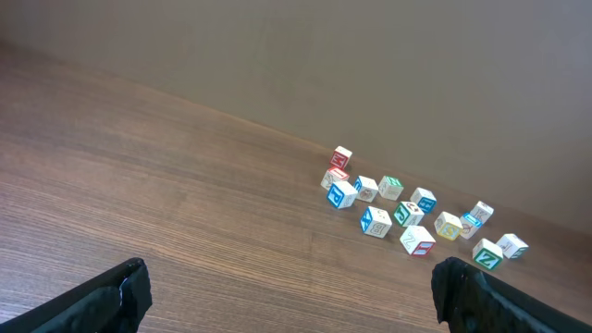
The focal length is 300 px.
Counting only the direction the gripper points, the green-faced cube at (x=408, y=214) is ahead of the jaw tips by 32 cm.
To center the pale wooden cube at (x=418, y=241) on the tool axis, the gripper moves 17 cm right and 20 cm down.
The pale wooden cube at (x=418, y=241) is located 37 cm from the end effector's fingertips.
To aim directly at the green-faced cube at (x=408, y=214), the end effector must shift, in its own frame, down.
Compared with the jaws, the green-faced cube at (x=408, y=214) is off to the right.
